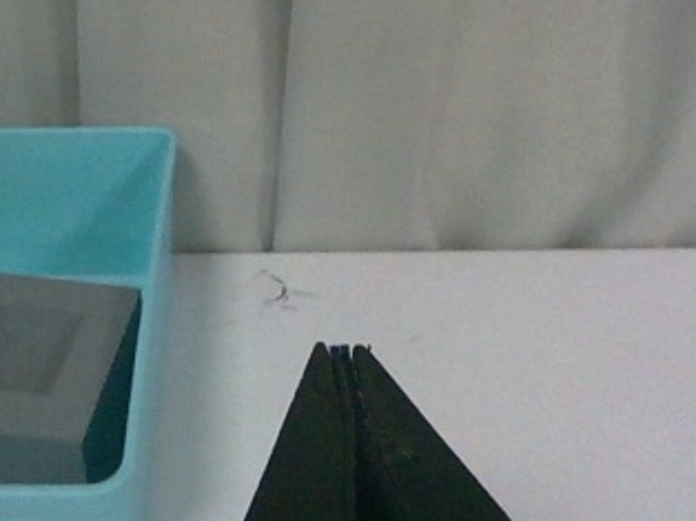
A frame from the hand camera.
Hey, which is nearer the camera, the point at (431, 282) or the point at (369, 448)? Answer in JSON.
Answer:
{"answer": "point at (369, 448)"}
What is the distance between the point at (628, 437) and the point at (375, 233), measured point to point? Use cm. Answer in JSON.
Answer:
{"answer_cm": 18.1}
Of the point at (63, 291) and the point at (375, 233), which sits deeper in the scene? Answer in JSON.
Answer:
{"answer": "point at (375, 233)"}
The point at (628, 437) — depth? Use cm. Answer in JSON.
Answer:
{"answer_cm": 47.0}
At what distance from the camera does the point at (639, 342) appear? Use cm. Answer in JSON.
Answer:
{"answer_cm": 52.4}
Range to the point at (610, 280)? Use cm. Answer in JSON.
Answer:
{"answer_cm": 56.3}
